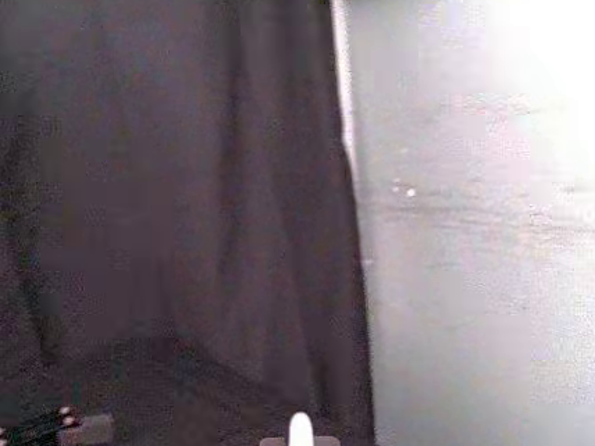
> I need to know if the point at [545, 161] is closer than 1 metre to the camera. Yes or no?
yes
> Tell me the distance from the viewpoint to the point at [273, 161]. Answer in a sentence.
The point at [273, 161] has a depth from the camera of 83.9 centimetres.
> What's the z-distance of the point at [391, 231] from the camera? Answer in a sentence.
Seen from the camera, the point at [391, 231] lies at a depth of 83.7 centimetres.
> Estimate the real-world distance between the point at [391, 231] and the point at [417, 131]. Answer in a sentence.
The estimated distance from the point at [417, 131] to the point at [391, 231] is 15.6 centimetres.
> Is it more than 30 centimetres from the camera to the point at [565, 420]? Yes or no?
yes
